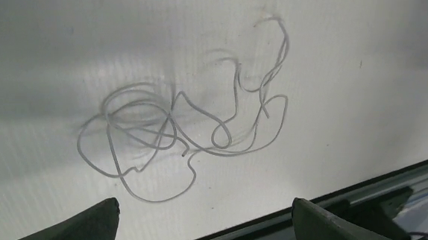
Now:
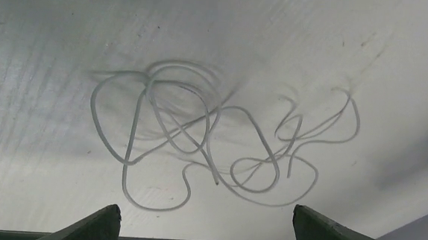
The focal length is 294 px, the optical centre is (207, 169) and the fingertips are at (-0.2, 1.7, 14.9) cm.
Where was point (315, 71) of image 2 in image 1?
[221, 25]
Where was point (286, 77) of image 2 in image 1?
[204, 46]
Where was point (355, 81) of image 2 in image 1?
[269, 6]
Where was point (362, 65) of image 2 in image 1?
out of view
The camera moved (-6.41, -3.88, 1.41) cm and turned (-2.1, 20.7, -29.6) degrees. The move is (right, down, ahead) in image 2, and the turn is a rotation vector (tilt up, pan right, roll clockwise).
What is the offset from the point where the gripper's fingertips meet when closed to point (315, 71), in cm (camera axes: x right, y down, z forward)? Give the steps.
Same point in image 1: (221, 25)
Lens distortion: small
With the camera's turn undone = (221, 25) rotated by (2.1, -20.7, 29.6) degrees = (192, 11)
Parallax in x = 192 - 315 = -123 px
Pixels from centre = 192 - 207 = -15 px
Depth = (focal length * move right - pixels from centre * move ahead) / parallax = (294 * (-6.41) - (-15) * 1.41) / (-123) = (-1884.54 - (-21.15)) / (-123) = -1863.39 / (-123) = 15.1 cm
Right of the camera = (x - centre x) * depth / focal length = (315 - 207) * 15.1 / 294 = 5.5 cm
Down from the camera = (y - centre y) * depth / focal length = (71 - 169) * 15.1 / 294 = -5.0 cm
From the fingertips = (right, down, depth) - fingertips = (5.5, -5.0, 15.1) - (-0.2, 1.7, 14.9) = (5.7, -6.7, 0.2) cm
Between the fingers? no
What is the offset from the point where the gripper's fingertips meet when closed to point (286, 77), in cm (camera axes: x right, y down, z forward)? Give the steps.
Same point in image 1: (204, 46)
Lens distortion: small
With the camera's turn undone = (204, 46) rotated by (2.1, -20.7, 29.6) degrees = (166, 17)
Parallax in x = 166 - 286 = -120 px
Pixels from centre = 166 - 207 = -41 px
Depth = (focal length * move right - pixels from centre * move ahead) / parallax = (294 * (-6.41) - (-41) * 1.41) / (-120) = (-1884.54 - (-57.81)) / (-120) = -1826.73 / (-120) = 15.2 cm
Right of the camera = (x - centre x) * depth / focal length = (286 - 207) * 15.2 / 294 = 4.1 cm
Down from the camera = (y - centre y) * depth / focal length = (77 - 169) * 15.2 / 294 = -4.8 cm
From the fingertips = (right, down, depth) - fingertips = (4.1, -4.8, 15.2) - (-0.2, 1.7, 14.9) = (4.3, -6.5, 0.3) cm
Between the fingers? no
